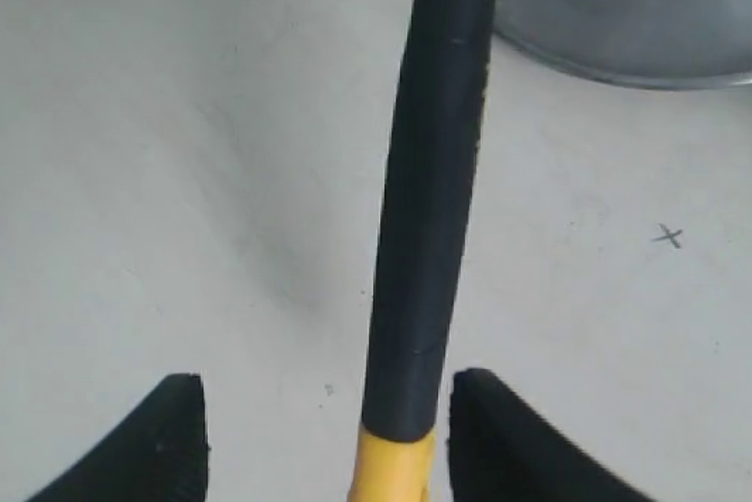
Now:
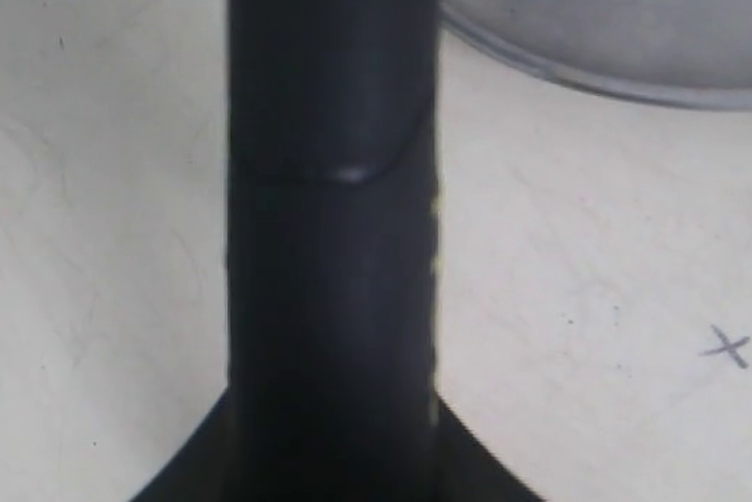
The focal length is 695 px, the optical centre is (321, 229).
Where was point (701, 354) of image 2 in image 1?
[652, 240]
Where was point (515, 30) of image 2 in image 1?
[545, 42]
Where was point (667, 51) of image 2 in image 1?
[639, 56]
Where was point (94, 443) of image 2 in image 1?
[254, 304]
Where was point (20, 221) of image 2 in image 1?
[205, 164]
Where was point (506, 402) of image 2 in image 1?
[530, 272]
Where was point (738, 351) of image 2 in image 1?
[675, 238]
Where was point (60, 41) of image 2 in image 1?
[237, 47]
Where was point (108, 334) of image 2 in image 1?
[265, 236]
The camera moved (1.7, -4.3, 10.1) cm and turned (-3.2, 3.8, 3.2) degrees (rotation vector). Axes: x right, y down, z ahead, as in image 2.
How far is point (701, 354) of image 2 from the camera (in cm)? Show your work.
In image 1: (652, 240)
Lens distortion: small
With the camera's turn undone = (652, 240) rotated by (3.2, -3.8, -3.2) degrees = (597, 185)
Disparity in y = 185 - 354 = -169 px
Pixels from centre = 185 - 229 = -44 px
Depth = (focal length * move down - pixels from centre * move ahead) / disparity = (695 * (-4.3) - (-44) * 10.1) / (-169) = (-2988.5 - (-444.4)) / (-169) = -2544.1 / (-169) = 15.1 cm
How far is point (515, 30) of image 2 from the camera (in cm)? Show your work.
In image 1: (545, 42)
Lens distortion: small
With the camera's turn undone = (545, 42) rotated by (3.2, -3.8, -3.2) degrees = (487, -7)
Disparity in y = -7 - 30 = -37 px
Pixels from centre = -7 - 229 = -236 px
Depth = (focal length * move down - pixels from centre * move ahead) / disparity = (695 * (-4.3) - (-236) * 10.1) / (-37) = (-2988.5 - (-2383.6)) / (-37) = -604.9 / (-37) = 16.3 cm
